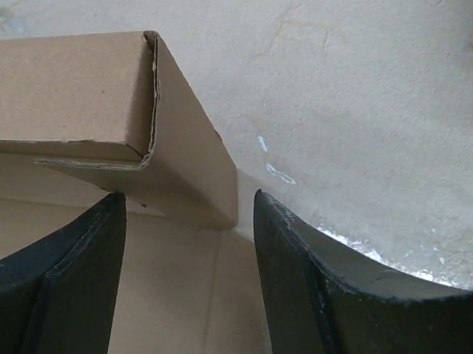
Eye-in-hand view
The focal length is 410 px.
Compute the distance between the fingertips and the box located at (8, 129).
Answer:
6.8 cm
